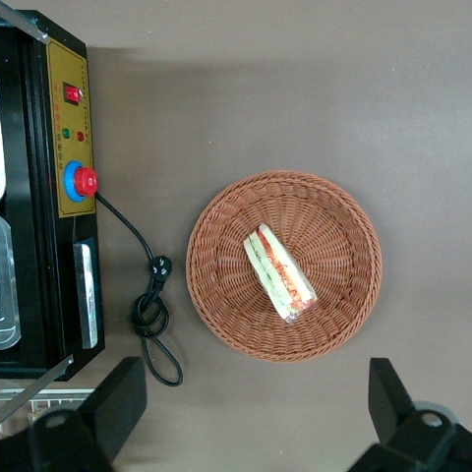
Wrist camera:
**Question:** Suppose a robot must pull the round reddish-brown basket at (x=350, y=231), not push it, so it lines up with the image centre. Which side of the round reddish-brown basket at (x=350, y=231) should the gripper hold, right or left? Format: JSON
**Answer:** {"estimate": "left"}

**Question:** Which side of the frame should the arm head for if it wants to avoid the round reddish-brown basket at (x=350, y=231): left or right? Format: JSON
**Answer:** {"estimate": "left"}

